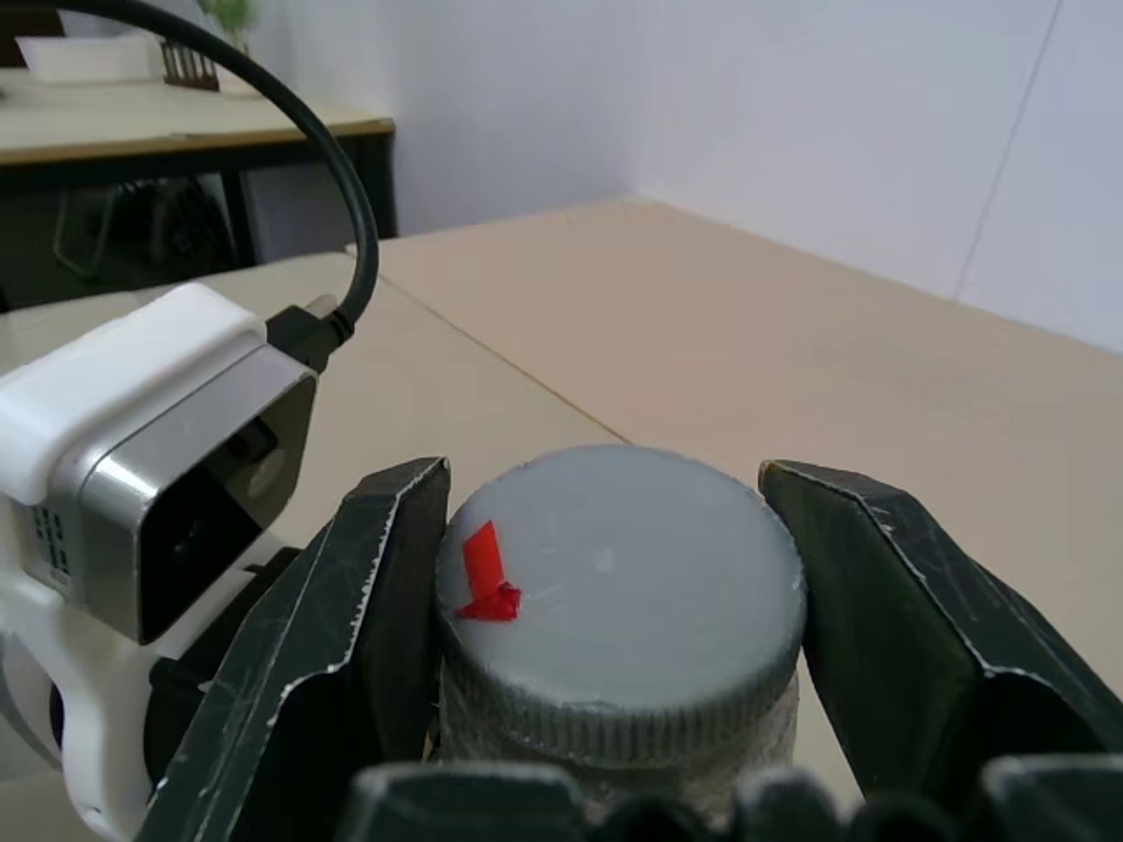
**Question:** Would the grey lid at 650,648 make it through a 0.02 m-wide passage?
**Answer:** Nope.

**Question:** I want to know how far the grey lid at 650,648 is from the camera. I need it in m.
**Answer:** Around 0.075 m.

